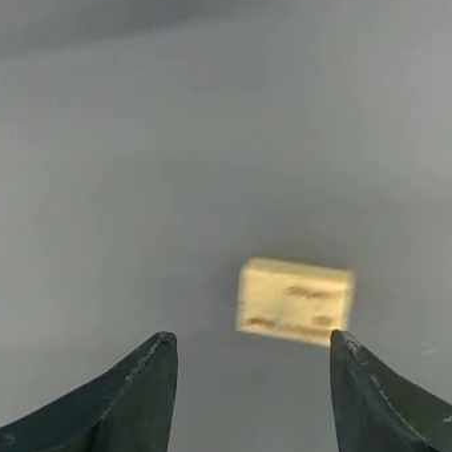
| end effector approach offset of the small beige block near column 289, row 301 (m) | 0.016 |
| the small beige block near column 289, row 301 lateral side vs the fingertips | right |
